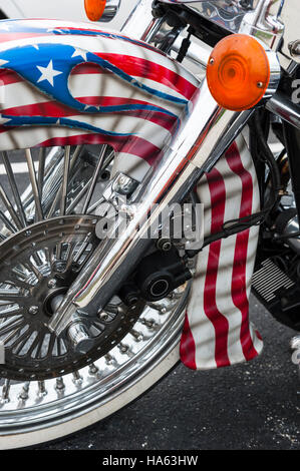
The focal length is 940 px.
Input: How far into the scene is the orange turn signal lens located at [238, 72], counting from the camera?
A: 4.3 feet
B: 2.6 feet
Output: A
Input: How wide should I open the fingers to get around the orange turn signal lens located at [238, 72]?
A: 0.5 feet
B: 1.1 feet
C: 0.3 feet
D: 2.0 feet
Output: C
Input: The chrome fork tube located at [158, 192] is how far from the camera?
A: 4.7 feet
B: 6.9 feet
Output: A
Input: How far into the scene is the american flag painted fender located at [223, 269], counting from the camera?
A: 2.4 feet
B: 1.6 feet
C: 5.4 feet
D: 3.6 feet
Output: C
